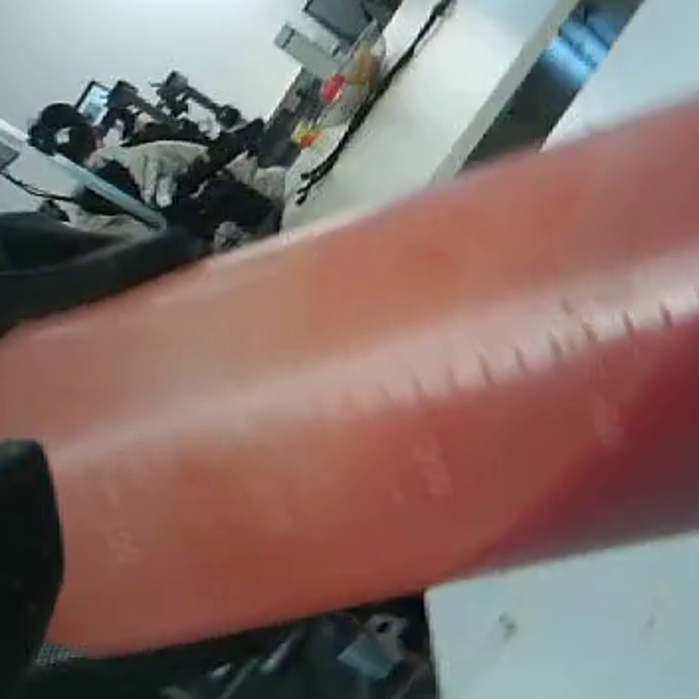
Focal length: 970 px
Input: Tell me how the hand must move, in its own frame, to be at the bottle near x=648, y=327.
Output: 2.8cm to the right, 2.1cm up, 2.4cm forward
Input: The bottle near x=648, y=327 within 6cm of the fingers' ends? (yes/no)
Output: yes
